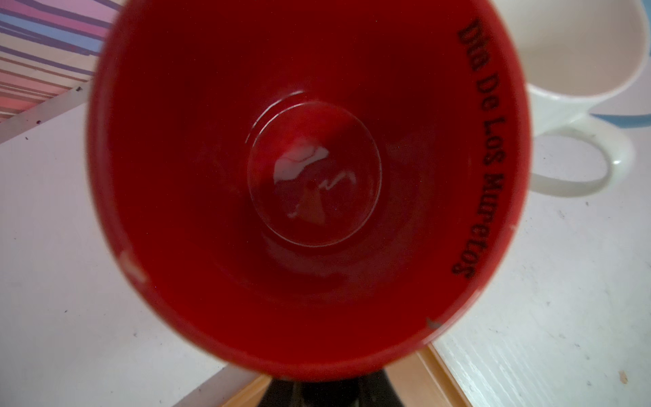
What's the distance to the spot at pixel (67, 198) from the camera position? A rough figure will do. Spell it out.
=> seventeen centimetres
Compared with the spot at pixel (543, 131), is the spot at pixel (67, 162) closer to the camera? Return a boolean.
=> false
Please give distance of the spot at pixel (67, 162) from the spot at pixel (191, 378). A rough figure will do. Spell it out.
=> seventeen centimetres
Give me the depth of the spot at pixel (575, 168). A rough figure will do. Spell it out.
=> nineteen centimetres
